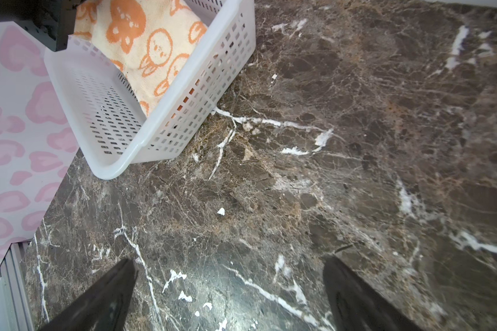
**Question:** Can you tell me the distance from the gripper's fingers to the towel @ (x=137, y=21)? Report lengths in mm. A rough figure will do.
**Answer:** 303mm

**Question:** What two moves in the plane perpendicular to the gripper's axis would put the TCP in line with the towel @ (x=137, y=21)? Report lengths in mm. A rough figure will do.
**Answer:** left: 118mm / up: 123mm

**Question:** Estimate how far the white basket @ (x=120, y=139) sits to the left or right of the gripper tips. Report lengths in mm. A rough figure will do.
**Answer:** left: 141mm

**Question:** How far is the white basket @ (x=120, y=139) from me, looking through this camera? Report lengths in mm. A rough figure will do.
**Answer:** 259mm

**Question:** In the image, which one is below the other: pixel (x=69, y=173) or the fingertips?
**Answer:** the fingertips

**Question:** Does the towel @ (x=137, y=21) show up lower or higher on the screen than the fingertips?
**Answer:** higher

